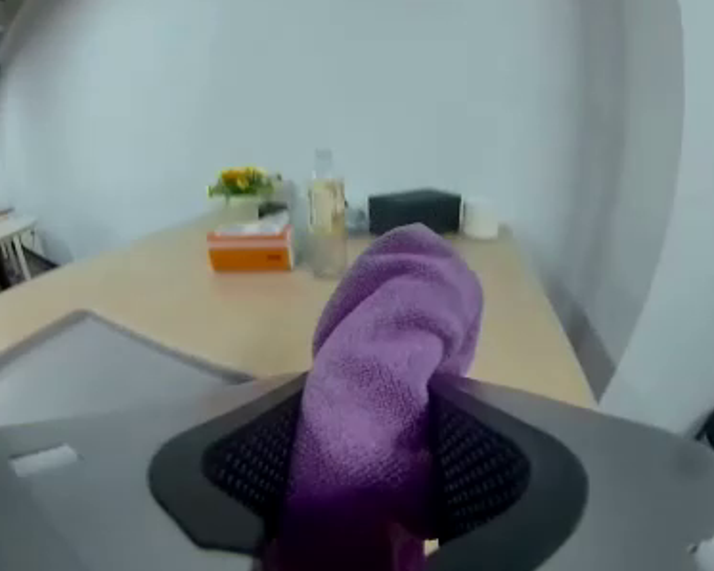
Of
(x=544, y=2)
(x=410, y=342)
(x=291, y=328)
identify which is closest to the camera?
(x=410, y=342)

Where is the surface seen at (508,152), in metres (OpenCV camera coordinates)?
(0.427, -0.364, 0.687)

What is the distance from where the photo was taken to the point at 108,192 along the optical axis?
1305mm

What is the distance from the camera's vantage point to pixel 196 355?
0.893 ft

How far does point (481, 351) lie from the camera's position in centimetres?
31.1

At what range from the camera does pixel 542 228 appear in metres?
0.75

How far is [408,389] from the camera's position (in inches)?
3.25

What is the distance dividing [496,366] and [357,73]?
83.4cm

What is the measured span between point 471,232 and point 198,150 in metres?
1.05

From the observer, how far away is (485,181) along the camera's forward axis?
2.433 feet

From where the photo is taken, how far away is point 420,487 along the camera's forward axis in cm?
7.9

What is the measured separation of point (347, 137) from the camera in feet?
2.62

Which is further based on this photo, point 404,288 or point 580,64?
point 580,64

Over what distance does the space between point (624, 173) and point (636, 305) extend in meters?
0.36

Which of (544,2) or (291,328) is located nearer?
(291,328)

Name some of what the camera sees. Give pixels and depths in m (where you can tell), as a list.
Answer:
- cloth [387,363]: 0.083 m
- tray [87,363]

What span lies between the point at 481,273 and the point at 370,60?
68.0 cm

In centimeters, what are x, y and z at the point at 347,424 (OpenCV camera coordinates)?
(-0.3, 3.7, 7.6)
